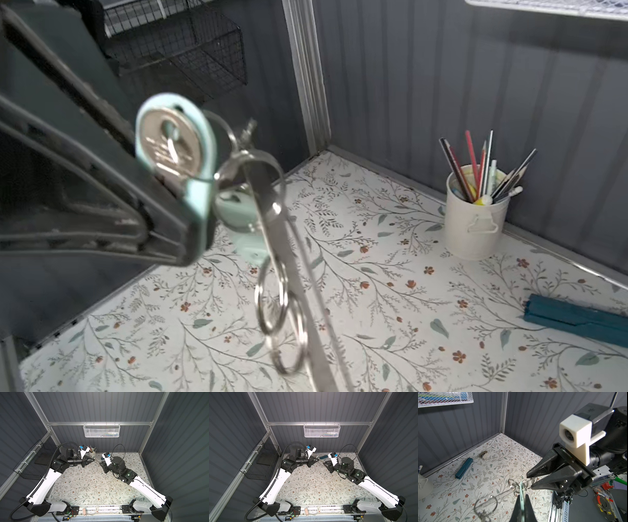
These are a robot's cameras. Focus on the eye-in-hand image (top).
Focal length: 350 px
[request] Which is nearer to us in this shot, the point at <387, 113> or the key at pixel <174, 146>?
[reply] the key at pixel <174, 146>
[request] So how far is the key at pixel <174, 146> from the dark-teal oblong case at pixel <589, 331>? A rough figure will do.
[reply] 547 mm
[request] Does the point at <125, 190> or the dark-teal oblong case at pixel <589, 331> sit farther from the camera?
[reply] the dark-teal oblong case at pixel <589, 331>
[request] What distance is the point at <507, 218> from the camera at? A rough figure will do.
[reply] 634 mm
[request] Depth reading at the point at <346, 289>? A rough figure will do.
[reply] 565 mm
